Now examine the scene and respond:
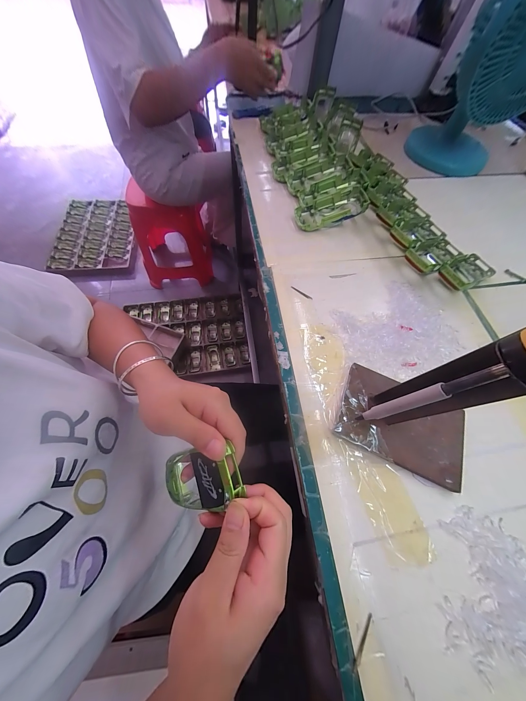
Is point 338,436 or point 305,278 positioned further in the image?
point 305,278

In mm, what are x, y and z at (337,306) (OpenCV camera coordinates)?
(119, -70, 358)

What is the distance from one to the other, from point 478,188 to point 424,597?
811mm

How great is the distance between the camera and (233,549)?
0.145 meters

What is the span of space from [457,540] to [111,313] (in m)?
0.479

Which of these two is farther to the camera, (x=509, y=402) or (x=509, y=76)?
(x=509, y=76)

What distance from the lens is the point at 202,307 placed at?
1237 millimetres

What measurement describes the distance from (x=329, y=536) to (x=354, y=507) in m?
0.040

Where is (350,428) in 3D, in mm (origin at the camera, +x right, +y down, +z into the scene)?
(106, 94, 272)

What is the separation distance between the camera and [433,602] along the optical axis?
8.53 inches

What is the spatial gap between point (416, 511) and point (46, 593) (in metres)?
0.333

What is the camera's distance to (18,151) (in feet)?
5.409

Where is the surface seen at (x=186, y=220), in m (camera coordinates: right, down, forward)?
(-0.366, -0.617, 1.074)

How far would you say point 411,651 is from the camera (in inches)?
7.96

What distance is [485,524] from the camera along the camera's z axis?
24.6 centimetres

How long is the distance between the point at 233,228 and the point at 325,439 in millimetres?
1064

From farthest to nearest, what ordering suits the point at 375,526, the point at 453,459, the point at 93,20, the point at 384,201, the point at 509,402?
1. the point at 93,20
2. the point at 384,201
3. the point at 509,402
4. the point at 453,459
5. the point at 375,526

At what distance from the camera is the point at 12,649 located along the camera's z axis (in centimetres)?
13.6

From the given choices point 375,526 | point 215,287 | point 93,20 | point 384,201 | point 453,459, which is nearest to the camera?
point 375,526

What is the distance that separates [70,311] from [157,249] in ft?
4.551

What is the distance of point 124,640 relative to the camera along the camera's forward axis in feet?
1.312

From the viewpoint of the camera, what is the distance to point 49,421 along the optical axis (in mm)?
183
